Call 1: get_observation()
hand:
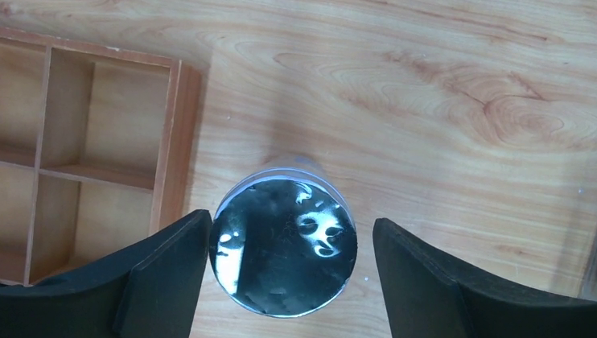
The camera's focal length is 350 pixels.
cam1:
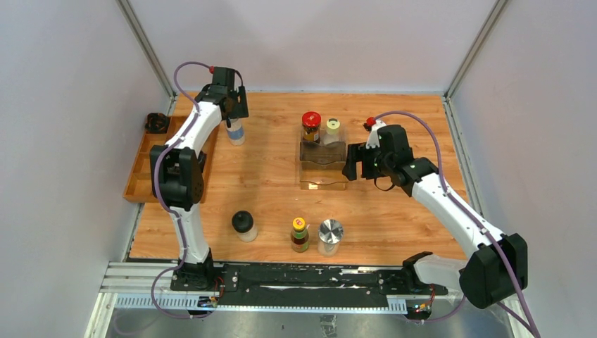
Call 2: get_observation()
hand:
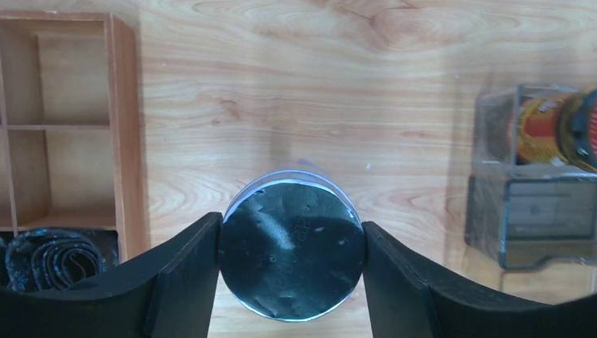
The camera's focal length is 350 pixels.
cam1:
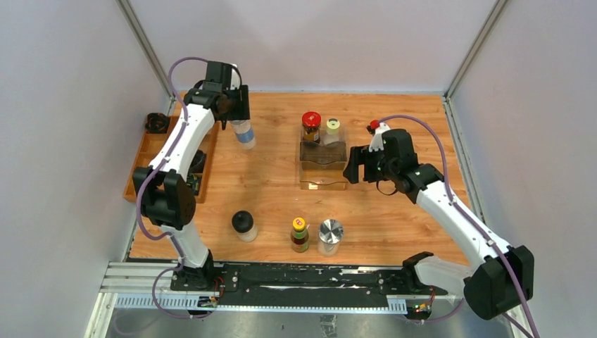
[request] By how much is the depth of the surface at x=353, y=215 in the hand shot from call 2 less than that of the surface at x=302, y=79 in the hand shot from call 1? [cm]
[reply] 15 cm.
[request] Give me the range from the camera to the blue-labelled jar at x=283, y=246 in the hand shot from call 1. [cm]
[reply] Around 13 cm.
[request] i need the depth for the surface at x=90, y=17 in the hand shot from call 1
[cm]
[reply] Around 27 cm.
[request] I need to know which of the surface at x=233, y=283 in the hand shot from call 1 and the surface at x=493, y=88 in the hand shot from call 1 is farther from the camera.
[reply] The surface at x=493, y=88 in the hand shot from call 1.
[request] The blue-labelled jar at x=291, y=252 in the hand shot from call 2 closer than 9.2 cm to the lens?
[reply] Nope.
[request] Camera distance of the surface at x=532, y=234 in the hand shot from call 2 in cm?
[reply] Around 37 cm.
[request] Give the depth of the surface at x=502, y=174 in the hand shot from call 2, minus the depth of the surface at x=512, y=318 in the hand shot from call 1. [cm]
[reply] 25 cm.
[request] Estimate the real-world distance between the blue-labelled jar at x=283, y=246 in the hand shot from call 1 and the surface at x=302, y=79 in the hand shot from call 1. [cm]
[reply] Around 18 cm.
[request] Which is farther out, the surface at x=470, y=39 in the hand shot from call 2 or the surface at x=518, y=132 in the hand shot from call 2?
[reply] The surface at x=470, y=39 in the hand shot from call 2.
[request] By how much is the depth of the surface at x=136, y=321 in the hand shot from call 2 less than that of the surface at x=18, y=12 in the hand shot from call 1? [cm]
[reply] 21 cm.
